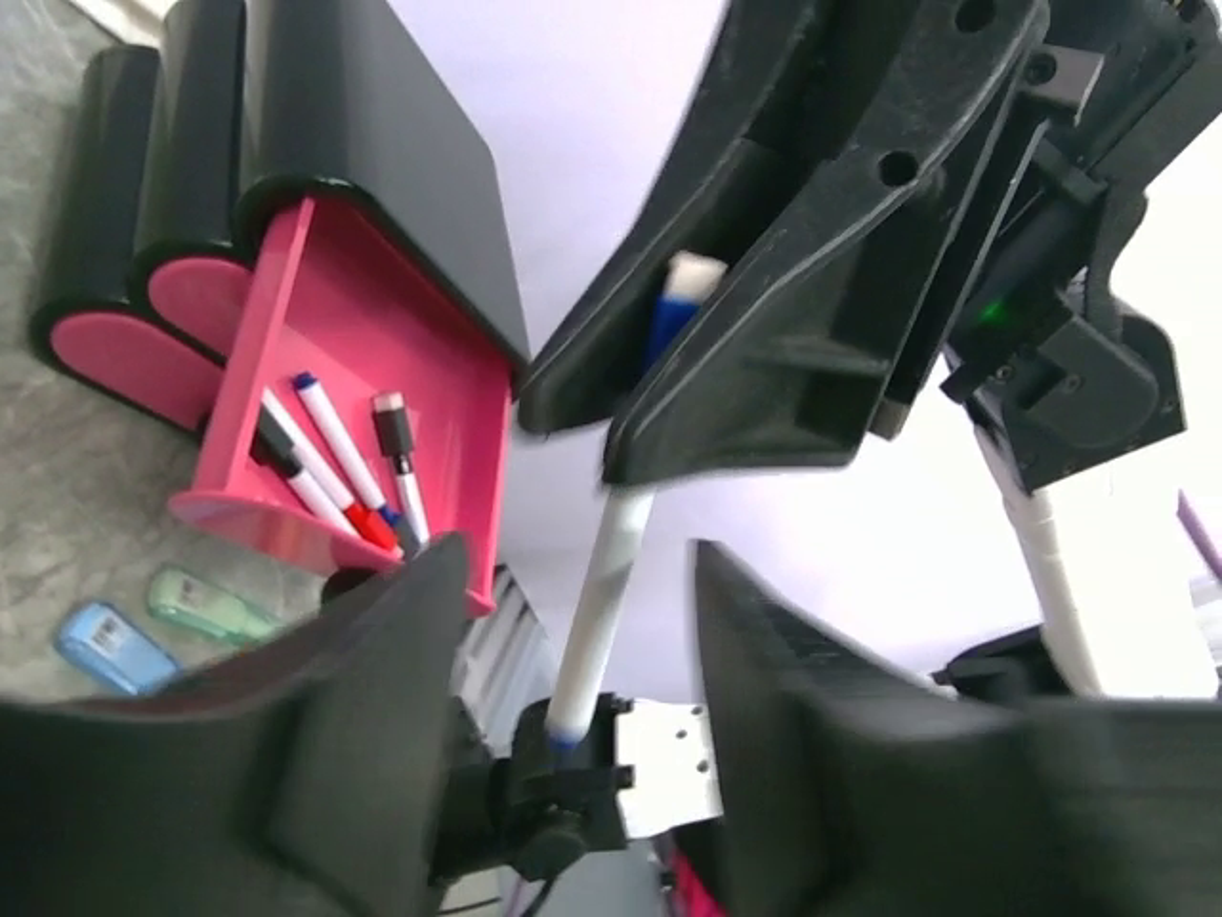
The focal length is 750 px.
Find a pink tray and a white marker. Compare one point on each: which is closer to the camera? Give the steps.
Pink tray: at (340, 306), depth ~ 35.8 cm
White marker: at (308, 386), depth ~ 32.2 cm
Compare the depths: 32.2 < 35.8
Closer: white marker
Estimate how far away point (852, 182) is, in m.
0.136
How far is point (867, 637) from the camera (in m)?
0.717
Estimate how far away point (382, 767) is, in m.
0.093
